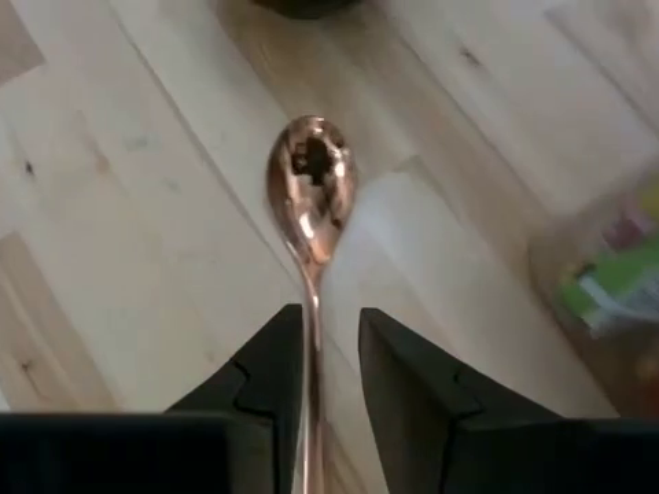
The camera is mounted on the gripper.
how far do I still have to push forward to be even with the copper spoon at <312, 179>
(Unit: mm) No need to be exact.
104 mm in the pointing direction.

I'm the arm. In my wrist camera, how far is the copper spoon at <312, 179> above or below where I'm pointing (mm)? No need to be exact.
Estimate: 15 mm up.

